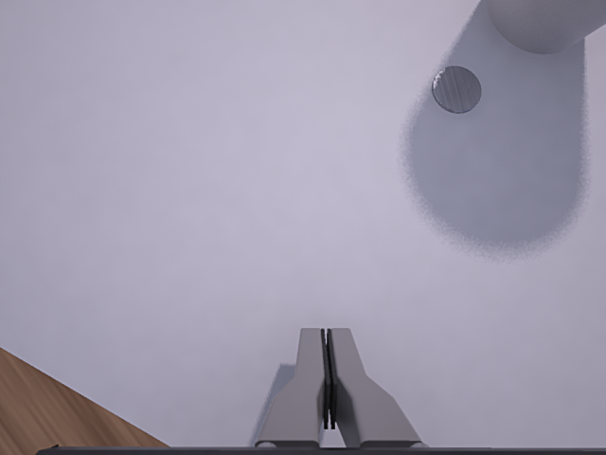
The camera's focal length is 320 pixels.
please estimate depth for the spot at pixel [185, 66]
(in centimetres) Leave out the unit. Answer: 15.4
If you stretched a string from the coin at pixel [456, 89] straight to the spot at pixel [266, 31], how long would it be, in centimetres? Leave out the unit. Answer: 9.8
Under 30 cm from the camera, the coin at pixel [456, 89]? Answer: Yes
